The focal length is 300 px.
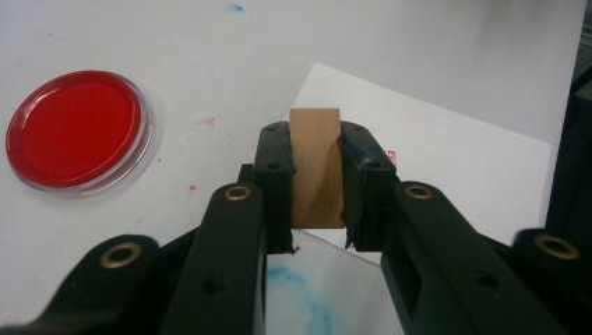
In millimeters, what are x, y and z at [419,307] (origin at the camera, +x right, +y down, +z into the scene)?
(26, 29, 63)

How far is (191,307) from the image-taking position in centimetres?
4.8

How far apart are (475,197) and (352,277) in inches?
3.16

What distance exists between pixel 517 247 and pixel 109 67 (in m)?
0.243

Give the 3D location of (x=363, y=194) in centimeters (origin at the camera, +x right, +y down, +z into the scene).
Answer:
(1.8, 0.7, 8.3)

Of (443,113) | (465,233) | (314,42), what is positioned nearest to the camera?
(465,233)

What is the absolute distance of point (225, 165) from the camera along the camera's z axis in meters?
0.178

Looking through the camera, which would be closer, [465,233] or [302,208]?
[465,233]

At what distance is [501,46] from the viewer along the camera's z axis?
19.9cm

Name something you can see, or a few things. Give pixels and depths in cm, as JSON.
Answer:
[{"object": "wooden stamp block", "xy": [316, 168], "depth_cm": 9.9}]

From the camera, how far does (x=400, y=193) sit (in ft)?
0.257

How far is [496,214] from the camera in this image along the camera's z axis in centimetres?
16.1

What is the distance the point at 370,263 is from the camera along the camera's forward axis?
15.5 centimetres

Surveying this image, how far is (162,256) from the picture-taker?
0.212 feet

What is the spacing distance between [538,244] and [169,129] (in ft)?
0.604

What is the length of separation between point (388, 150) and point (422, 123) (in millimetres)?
28

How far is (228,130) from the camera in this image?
7.32 inches

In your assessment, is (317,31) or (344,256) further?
(317,31)
